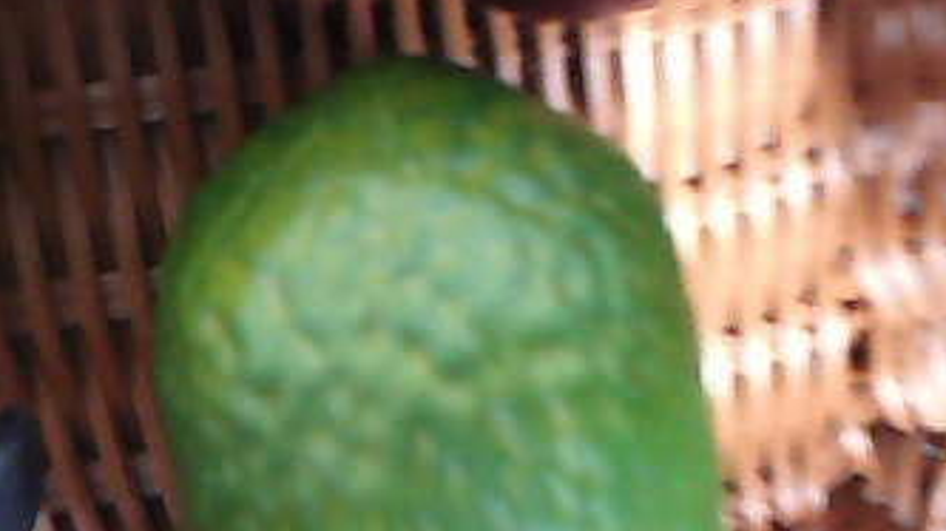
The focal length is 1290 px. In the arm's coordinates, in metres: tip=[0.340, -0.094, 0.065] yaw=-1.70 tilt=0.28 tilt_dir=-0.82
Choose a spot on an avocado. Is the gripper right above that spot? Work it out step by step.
Avocado: at (436, 438)
Spot straight below the gripper: (526, 436)
Offset right in the picture ≈ -0.011 m
Offset up in the picture ≈ 0.010 m
Picture right, in the arm's axes = (cos(yaw), sin(yaw)) = (cos(-1.70), sin(-1.70)) = (-0.129, -0.992)
Picture up, in the arm's axes = (-sin(yaw), cos(yaw)) = (0.992, -0.129)
Move = offset right × picture right + offset up × picture up = -0.011 × (-0.129, -0.992) + 0.010 × (0.992, -0.129) = (0.011, 0.010) m
Goal = tip + move = (0.340, -0.094) + (0.011, 0.010) = (0.351, -0.084) m
Length of the move = √(0.011² + 0.010²) = 0.015 m
Lined up (within 0.02 m)? 0.015 < 0.02, so yes
